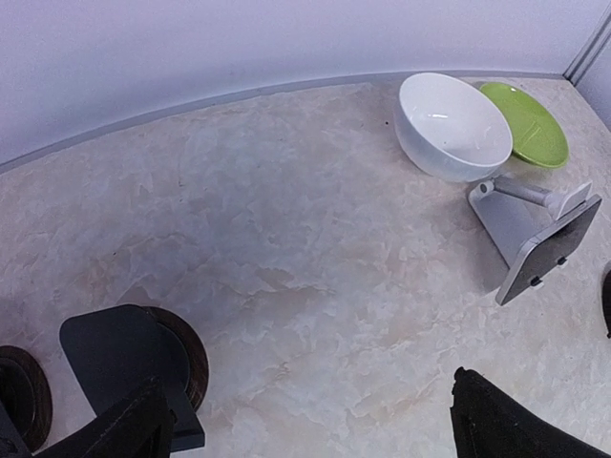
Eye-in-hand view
quick check: point (505, 358) or point (345, 153) closer to cam? -> Point (505, 358)
At what distance from the camera does point (282, 335) appear? -> 9.3 in
Figure out the depth difference between point (206, 102) and the closer point (470, 153) -> 2.0 in
How far away does point (290, 74) sit from the point where this was shot? -> 14.8 in
Estimate how far from the lens point (325, 241) is. -> 10.7 in
